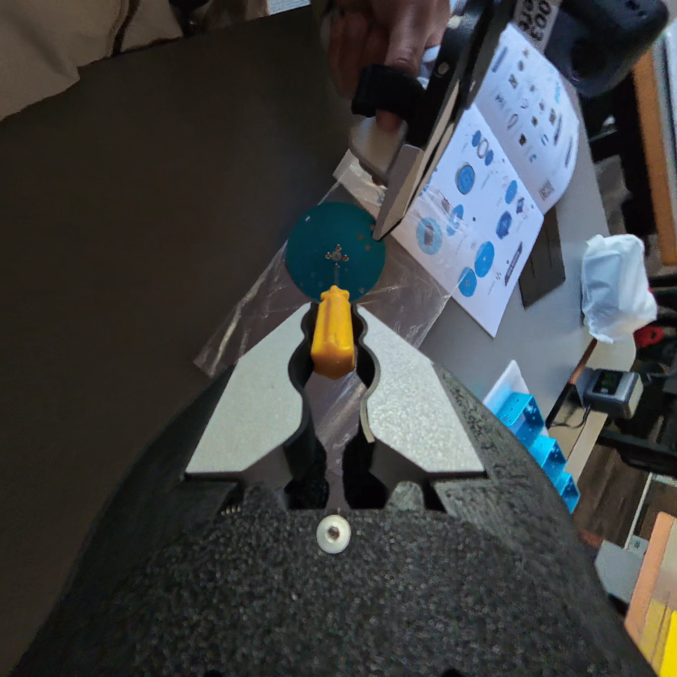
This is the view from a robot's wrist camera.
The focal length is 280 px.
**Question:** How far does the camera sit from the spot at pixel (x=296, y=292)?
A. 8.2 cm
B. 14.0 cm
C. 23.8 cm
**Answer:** C

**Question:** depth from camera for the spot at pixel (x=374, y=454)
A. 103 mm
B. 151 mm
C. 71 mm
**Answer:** C

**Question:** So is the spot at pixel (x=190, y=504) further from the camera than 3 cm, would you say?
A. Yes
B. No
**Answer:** A

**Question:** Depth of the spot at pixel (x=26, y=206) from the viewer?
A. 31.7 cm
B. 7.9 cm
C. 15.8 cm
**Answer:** C

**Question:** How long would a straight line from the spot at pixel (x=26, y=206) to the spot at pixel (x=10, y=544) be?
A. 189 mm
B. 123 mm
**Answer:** A

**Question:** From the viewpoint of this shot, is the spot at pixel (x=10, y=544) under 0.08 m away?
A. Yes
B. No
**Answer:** B

